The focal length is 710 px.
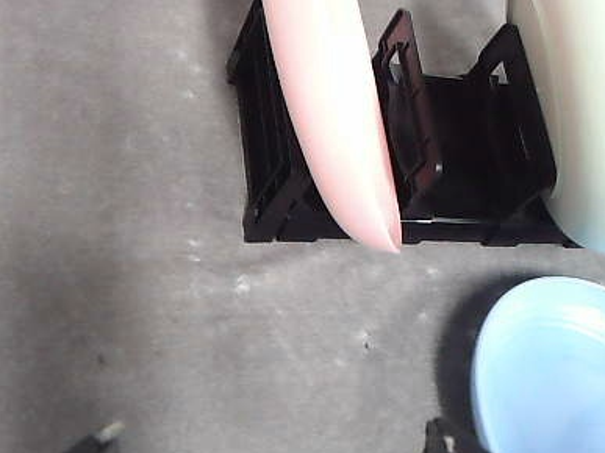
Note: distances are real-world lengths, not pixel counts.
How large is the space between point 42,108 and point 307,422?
0.729 ft

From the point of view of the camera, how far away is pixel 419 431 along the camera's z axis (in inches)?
15.17

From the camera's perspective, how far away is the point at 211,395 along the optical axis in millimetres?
353

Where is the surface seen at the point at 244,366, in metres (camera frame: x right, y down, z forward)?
(-0.030, 0.073, 0.366)

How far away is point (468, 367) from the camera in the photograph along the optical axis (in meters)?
0.41

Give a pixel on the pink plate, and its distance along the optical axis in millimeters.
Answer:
(325, 72), 293 millimeters

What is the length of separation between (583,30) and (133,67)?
0.794 feet

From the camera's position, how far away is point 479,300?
0.44 metres

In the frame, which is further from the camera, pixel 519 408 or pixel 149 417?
pixel 519 408

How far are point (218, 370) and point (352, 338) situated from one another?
3.17 inches

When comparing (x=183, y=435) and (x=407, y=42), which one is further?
(x=407, y=42)

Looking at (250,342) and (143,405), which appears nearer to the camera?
(143,405)

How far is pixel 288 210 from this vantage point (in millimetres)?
373

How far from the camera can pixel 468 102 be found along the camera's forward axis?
47.9 centimetres

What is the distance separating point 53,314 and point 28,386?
37 mm

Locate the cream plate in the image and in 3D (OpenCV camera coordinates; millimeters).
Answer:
[583,72], at (124, -68, 326)

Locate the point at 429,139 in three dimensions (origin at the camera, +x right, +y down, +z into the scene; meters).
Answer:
(0.066, -0.045, 0.377)

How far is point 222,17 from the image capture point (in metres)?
0.46

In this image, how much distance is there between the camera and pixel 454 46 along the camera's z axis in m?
0.52
